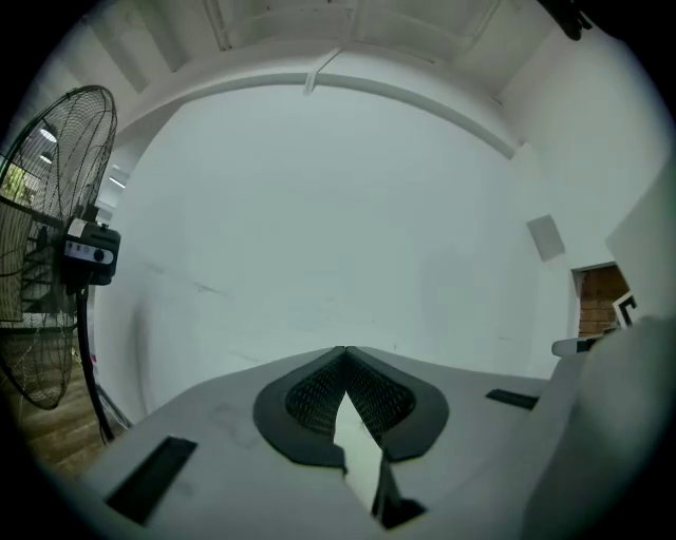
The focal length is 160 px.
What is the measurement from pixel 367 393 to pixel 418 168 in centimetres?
63.1

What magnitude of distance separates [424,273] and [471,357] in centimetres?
32.6

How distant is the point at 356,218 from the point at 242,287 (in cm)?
35.5

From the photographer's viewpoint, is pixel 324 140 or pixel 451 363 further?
pixel 324 140

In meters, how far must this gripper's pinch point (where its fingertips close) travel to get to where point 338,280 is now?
0.287

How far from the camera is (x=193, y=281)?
36.7 cm

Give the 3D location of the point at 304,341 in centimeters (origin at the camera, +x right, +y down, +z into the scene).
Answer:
(-8.7, 17.5, 36.7)

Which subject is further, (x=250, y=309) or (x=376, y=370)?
(x=250, y=309)

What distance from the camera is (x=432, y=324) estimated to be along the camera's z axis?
39.3 cm

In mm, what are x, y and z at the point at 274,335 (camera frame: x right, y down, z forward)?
(-164, 165, 364)

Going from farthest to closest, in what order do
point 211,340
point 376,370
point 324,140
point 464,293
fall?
point 324,140 > point 464,293 > point 211,340 > point 376,370

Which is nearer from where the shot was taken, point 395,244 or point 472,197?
point 395,244

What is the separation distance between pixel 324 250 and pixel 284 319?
0.657 feet

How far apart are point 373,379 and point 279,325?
0.347 metres

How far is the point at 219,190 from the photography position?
0.409 meters

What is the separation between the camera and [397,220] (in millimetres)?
429

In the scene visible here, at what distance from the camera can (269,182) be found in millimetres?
422

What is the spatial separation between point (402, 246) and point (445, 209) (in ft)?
0.720

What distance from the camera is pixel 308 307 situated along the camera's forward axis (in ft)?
1.250

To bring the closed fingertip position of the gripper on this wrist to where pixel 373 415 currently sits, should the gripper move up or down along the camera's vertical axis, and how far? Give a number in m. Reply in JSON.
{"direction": "down", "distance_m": 0.032}

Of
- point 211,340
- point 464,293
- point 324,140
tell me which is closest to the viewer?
point 211,340

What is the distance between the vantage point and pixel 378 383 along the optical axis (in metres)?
0.072

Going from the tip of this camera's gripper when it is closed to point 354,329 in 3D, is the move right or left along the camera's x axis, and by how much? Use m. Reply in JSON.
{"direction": "right", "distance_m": 0.027}

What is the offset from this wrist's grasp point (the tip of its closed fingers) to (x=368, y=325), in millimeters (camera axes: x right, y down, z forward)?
(62, 86, 273)

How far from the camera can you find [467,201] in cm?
46.3

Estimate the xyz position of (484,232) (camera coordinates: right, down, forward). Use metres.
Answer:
(0.519, -0.136, 0.451)

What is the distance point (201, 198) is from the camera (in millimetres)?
402
